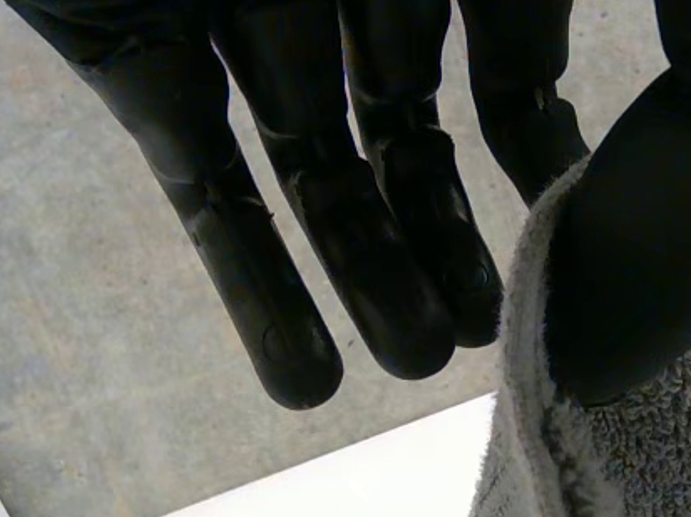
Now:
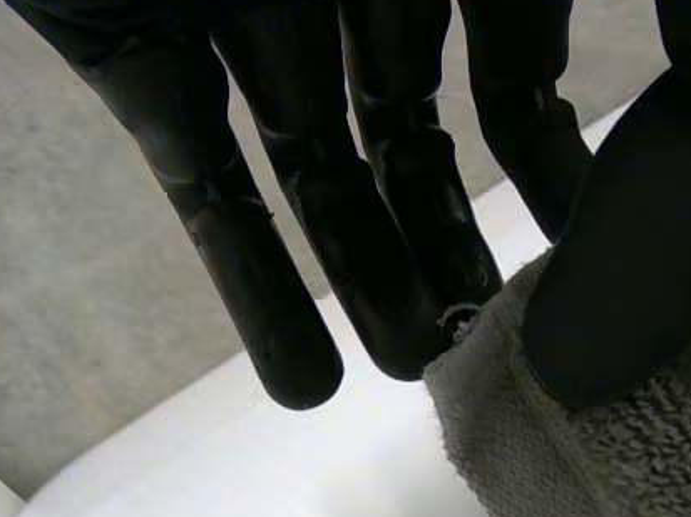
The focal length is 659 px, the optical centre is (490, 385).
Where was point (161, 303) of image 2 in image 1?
[201, 428]
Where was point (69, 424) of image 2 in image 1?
[97, 512]
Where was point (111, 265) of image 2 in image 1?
[170, 390]
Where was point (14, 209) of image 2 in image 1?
[110, 335]
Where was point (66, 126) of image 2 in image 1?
[169, 281]
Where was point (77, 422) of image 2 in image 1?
[104, 512]
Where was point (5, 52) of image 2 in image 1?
[143, 225]
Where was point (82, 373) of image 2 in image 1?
[121, 472]
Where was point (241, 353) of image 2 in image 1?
[254, 484]
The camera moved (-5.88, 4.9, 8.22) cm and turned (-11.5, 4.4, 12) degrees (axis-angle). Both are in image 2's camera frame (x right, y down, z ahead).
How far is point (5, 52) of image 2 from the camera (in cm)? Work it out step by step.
In image 1: (143, 225)
Lens distortion: small
Without the rotation = (143, 225) rotated by (11.5, -4.4, -12) degrees = (7, 158)
Shift in y = 158 − 52 = 106 px
Pixels from centre = 158 − 385 = -227 px
Depth = (focal length × move down − pixels from centre × move ahead) / shift = (659 × 4.9 − (-227) × 8.22) / 106 = (3229.1 − (-1865.94)) / 106 = 5095.04 / 106 = 48.1 cm
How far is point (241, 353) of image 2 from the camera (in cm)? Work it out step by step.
In image 1: (254, 484)
Lens distortion: small
Without the rotation = (254, 484) rotated by (11.5, -4.4, -12) degrees = (213, 406)
Shift in y = 406 − 353 = 53 px
Pixels from centre = 406 − 385 = 21 px
Depth = (focal length × move down − pixels from centre × move ahead) / shift = (659 × 4.9 − 21 × 8.22) / 53 = (3229.1 − 172.62) / 53 = 3056.48 / 53 = 57.7 cm
